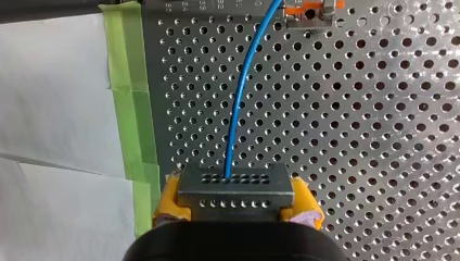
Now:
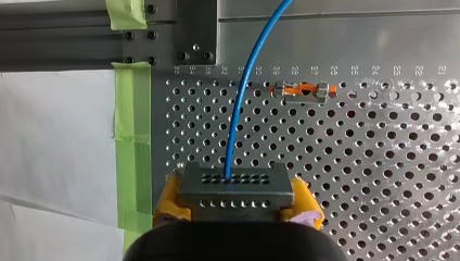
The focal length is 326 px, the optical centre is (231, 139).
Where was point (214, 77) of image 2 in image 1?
[209, 13]
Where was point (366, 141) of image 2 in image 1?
[377, 73]
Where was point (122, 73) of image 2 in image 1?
[110, 16]
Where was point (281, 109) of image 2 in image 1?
[285, 44]
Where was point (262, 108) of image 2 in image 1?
[263, 44]
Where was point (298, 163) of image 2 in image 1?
[305, 102]
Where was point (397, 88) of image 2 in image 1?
[412, 11]
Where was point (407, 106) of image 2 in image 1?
[423, 30]
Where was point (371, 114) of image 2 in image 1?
[383, 42]
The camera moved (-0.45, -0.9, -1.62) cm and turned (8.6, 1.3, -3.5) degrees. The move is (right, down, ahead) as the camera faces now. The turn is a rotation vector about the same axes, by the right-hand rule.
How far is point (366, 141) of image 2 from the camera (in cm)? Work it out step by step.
In image 1: (377, 73)
Lens distortion: small
With the camera's turn undone = (377, 73) rotated by (-8.6, -1.3, 3.5) degrees = (368, 132)
Disparity in y = 132 - 141 = -9 px, too small to triangulate
Depth ~ 34.3 cm
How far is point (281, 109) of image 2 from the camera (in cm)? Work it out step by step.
In image 1: (285, 44)
Lens distortion: small
With the camera's turn undone = (285, 44) rotated by (-8.6, -1.3, 3.5) degrees = (280, 99)
Disparity in y = 99 - 109 = -10 px
Pixels from centre = 99 - 139 = -40 px
Depth = (focal length * move down - pixels from centre * move ahead) / disparity = (326 * (-0.9) - (-40) * (-1.62)) / (-10) = (-293.4 - 64.8) / (-10) = -358.2 / (-10) = 35.8 cm
